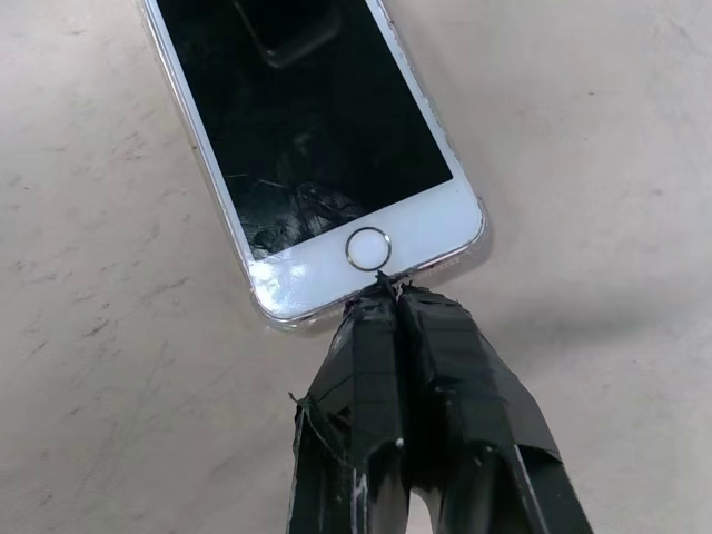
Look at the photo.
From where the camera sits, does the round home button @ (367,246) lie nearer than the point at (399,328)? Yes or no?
No
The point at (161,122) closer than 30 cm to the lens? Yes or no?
Yes
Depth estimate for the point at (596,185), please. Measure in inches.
4.5 in
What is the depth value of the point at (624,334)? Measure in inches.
4.3 in
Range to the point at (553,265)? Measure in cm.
11.1 cm
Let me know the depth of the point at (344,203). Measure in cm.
10.6 cm
